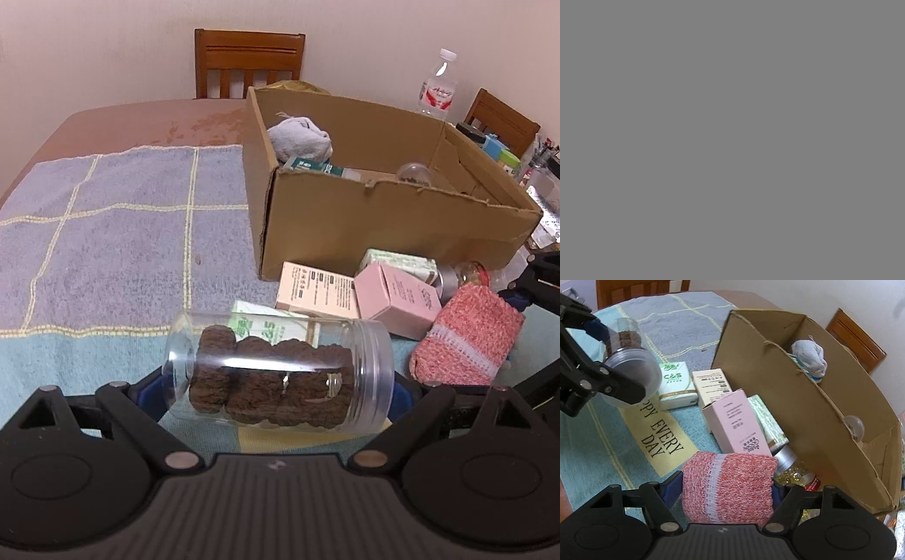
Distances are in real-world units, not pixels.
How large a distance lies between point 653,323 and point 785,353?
27.0 centimetres

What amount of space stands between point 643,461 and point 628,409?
68 mm

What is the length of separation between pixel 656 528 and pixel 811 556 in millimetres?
53

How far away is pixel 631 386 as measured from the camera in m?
0.11

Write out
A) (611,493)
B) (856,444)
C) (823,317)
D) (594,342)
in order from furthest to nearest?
(823,317)
(594,342)
(856,444)
(611,493)

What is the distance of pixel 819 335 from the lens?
0.29 m

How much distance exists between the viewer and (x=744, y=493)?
4.25 inches

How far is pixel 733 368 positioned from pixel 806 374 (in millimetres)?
95

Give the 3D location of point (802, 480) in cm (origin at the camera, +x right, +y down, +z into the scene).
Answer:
(7.4, 6.1, 16.8)

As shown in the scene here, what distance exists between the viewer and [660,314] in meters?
0.31

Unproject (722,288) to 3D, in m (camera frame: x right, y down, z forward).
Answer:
(-0.063, -1.126, 1.215)

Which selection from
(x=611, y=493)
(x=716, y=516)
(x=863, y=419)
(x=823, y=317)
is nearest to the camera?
(x=611, y=493)

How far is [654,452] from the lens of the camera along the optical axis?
0.566 feet

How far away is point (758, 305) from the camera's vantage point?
0.53 m

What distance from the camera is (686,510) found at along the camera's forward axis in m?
0.11

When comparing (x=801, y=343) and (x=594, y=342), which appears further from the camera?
(x=801, y=343)

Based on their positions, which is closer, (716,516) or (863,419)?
(716,516)

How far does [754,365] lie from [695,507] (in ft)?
0.49

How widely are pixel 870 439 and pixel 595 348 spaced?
547mm

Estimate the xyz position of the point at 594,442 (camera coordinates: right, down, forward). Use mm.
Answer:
(-151, 22, 151)

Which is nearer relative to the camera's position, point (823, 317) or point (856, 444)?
point (856, 444)

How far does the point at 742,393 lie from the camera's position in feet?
0.57

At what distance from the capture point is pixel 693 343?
0.932ft
